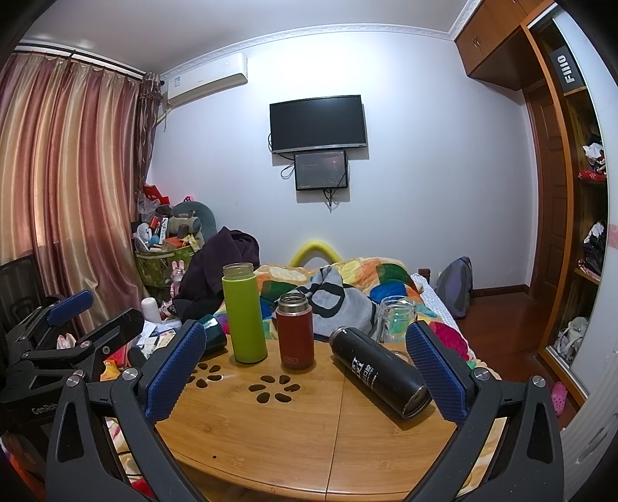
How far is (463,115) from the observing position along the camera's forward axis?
144.7cm

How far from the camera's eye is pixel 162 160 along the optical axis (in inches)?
79.36

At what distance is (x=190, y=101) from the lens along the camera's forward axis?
6.003 feet

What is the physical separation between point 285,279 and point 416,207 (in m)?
1.287

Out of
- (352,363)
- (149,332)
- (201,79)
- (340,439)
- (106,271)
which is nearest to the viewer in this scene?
(340,439)

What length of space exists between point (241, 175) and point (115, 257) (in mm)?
1295

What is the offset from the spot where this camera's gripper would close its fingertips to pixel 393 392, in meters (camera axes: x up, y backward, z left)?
(-0.135, -0.123, -0.113)

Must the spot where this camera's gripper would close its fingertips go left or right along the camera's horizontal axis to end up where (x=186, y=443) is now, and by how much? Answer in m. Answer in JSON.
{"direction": "left", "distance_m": 0.151}

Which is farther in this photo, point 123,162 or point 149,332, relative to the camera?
point 123,162

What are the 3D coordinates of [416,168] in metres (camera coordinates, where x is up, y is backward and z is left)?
(0.703, -1.661, -0.898)

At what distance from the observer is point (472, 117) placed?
142.8 centimetres

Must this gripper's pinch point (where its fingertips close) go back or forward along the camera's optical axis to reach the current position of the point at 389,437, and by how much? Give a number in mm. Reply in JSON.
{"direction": "forward", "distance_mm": 90}

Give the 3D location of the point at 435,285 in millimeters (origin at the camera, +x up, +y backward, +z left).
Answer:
(-251, -1834, -1142)

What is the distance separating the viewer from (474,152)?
1514 millimetres

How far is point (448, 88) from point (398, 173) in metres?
1.009

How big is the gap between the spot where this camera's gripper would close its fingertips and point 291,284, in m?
0.922

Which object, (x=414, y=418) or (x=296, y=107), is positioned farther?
(x=296, y=107)

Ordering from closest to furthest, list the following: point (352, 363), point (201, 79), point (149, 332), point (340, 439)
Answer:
point (340, 439) → point (352, 363) → point (149, 332) → point (201, 79)

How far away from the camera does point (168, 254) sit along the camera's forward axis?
166.8cm

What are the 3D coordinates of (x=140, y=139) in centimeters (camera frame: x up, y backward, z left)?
(114.9, -174.0, 161.0)

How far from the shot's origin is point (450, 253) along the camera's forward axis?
176.8cm

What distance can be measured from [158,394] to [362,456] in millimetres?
254

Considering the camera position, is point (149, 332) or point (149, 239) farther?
point (149, 239)

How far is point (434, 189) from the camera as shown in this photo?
1.672m

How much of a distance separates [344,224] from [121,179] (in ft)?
6.682

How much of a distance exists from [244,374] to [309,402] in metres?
0.133

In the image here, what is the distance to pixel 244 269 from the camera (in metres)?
0.390
